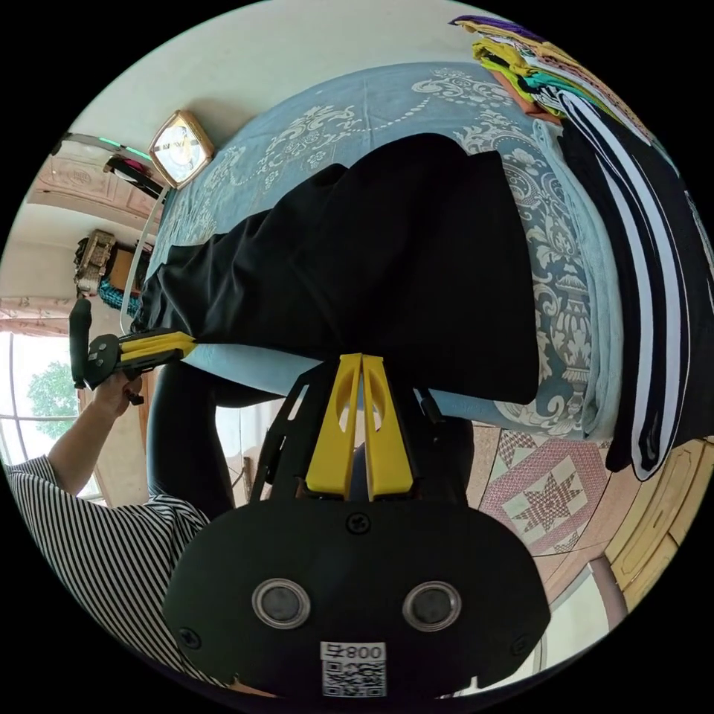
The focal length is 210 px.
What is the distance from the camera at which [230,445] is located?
138.5 cm

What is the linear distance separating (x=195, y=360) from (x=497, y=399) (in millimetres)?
640

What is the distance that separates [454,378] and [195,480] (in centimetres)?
60.2

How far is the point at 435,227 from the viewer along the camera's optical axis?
22.6 cm

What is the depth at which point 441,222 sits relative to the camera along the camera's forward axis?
0.224 meters

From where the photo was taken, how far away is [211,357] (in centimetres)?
40.5

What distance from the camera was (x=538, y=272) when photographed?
0.189 meters

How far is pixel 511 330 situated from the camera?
196 millimetres

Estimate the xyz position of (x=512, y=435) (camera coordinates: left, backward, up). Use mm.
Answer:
(-716, -798, -337)

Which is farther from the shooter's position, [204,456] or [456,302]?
[204,456]

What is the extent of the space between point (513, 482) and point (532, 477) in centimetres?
10.5

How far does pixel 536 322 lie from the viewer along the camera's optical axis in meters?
0.190

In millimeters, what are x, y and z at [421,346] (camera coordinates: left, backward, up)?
(-68, -231, 20)

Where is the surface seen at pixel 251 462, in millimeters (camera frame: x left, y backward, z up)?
(781, -1280, -701)

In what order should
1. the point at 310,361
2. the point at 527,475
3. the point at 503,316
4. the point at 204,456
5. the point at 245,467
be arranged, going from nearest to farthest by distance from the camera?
1. the point at 503,316
2. the point at 310,361
3. the point at 204,456
4. the point at 527,475
5. the point at 245,467

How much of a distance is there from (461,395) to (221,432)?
1801 millimetres

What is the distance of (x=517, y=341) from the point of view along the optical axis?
0.632ft

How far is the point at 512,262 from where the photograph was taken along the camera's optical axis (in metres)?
0.194

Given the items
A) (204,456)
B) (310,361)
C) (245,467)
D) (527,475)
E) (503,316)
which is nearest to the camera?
(503,316)

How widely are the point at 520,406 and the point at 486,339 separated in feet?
0.289

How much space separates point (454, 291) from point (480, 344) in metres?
0.068

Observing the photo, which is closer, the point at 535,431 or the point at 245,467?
the point at 535,431

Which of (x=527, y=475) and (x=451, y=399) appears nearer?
(x=451, y=399)
